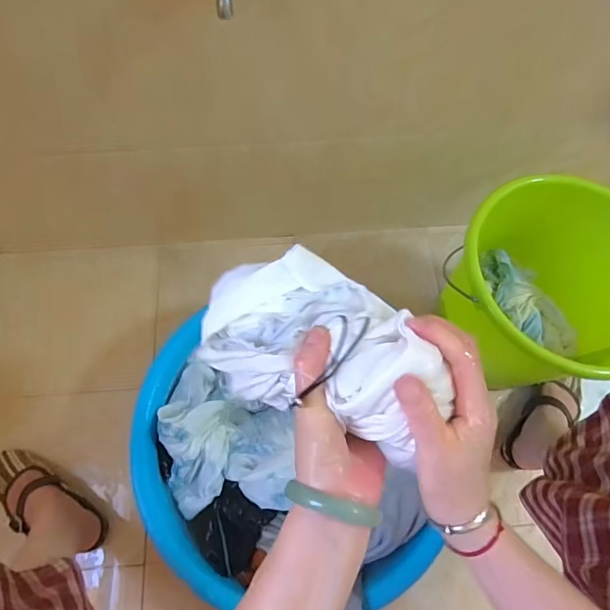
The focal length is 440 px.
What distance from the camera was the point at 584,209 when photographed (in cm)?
69.9

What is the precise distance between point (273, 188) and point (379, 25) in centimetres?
36.1

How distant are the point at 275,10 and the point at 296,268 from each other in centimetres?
40.6

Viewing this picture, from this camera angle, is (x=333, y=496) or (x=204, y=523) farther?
(x=204, y=523)

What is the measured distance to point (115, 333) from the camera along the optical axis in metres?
0.873

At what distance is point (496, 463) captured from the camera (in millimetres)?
805

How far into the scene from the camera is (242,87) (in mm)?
663

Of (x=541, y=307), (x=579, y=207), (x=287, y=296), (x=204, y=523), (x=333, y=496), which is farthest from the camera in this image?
(x=541, y=307)

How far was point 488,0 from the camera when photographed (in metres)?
0.536

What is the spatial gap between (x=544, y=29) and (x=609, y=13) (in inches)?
2.95

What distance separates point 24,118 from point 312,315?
59.7cm

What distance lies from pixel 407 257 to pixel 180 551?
0.700 m

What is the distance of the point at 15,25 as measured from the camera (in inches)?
21.92

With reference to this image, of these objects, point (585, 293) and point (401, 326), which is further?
point (585, 293)

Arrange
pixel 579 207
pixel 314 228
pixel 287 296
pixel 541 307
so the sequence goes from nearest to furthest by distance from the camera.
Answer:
1. pixel 287 296
2. pixel 579 207
3. pixel 541 307
4. pixel 314 228

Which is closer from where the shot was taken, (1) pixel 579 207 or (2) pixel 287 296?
(2) pixel 287 296

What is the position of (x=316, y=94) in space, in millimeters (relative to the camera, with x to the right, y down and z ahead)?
(17, -320, 662)

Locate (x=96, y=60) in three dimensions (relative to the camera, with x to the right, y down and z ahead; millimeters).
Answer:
(-289, -338, 605)

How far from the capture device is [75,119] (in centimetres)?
67.2

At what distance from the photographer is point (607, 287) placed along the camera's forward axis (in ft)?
2.339

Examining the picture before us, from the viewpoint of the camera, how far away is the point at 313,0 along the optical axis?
0.542 metres

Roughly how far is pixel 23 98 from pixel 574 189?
33.34 inches

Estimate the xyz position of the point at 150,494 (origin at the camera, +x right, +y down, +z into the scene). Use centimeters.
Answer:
(-22.3, 27.4, 63.1)
